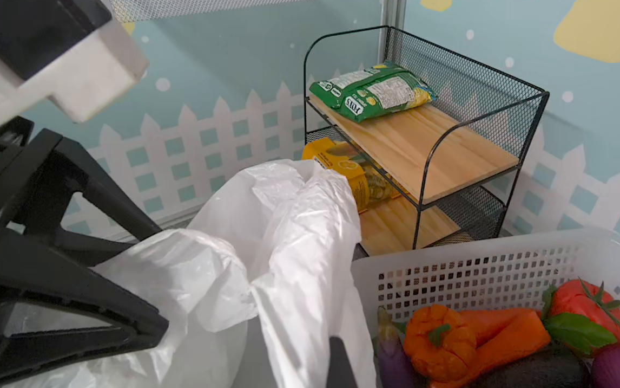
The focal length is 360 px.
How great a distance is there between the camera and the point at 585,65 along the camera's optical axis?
0.44 m

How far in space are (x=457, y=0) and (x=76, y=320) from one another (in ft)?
2.10

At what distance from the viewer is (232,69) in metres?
0.61

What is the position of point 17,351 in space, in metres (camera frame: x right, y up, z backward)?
(-0.118, -0.058, -0.157)

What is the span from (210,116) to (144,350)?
0.51 m

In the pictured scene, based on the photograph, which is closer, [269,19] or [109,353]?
[109,353]

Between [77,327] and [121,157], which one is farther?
[121,157]

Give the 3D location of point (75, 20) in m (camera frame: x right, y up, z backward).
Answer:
(-0.075, 0.052, -0.115)

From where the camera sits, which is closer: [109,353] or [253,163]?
[109,353]

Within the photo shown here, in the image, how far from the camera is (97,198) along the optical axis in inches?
7.65

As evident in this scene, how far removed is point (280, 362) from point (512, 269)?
16.99 inches

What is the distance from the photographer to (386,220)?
590mm

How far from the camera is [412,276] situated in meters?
0.42

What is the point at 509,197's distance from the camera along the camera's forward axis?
0.47m

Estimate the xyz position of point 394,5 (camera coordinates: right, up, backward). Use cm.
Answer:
(16.4, 34.4, -67.3)

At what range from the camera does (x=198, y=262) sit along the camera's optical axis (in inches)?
7.50

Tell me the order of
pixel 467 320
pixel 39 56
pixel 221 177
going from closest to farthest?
pixel 39 56 → pixel 467 320 → pixel 221 177

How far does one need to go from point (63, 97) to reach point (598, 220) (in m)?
0.61

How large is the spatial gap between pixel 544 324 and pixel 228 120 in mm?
549

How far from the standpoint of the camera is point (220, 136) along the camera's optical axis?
67.3 cm

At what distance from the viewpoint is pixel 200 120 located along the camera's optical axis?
638mm

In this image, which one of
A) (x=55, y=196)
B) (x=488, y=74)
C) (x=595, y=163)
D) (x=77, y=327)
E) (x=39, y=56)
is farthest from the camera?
(x=488, y=74)

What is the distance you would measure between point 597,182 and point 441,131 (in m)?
0.22
